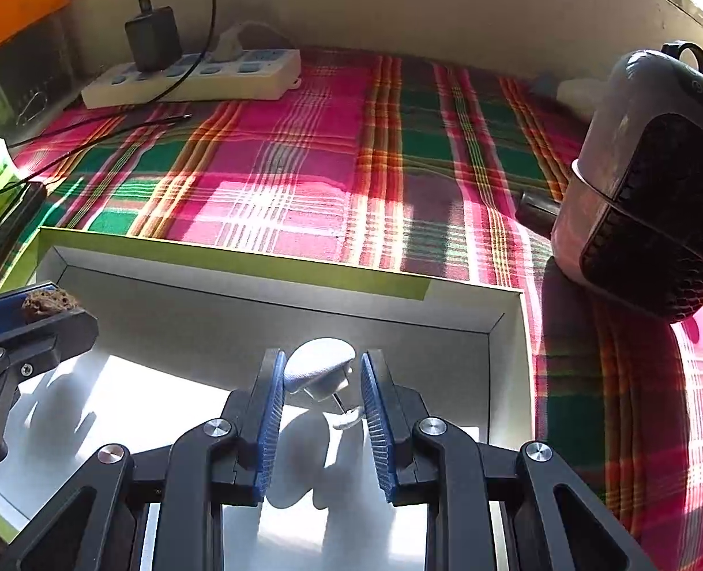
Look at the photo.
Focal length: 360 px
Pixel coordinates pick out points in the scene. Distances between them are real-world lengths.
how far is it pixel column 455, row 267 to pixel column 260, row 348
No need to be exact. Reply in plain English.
About 10 cm apart.

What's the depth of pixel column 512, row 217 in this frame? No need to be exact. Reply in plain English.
Around 20 cm.

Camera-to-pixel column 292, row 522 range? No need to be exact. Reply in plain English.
Its depth is about 11 cm.

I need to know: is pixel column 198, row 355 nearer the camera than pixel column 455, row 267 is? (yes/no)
Yes

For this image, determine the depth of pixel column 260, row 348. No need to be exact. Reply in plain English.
Pixel column 260, row 348 sits about 15 cm away.

